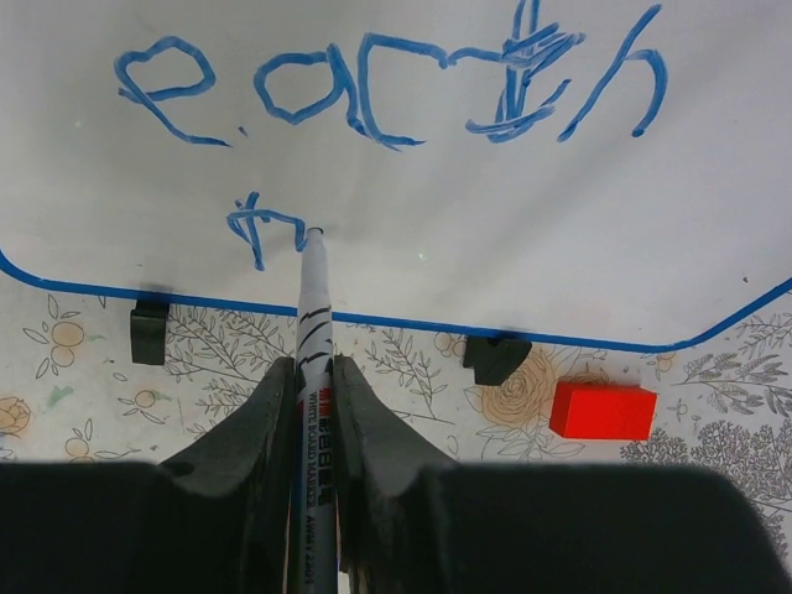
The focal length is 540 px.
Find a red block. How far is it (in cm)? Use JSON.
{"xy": [598, 411], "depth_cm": 26.6}
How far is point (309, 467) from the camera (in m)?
0.112
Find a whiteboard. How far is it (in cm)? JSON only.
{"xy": [550, 157], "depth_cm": 15.4}
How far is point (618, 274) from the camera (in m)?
0.202
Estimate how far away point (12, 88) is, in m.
0.132
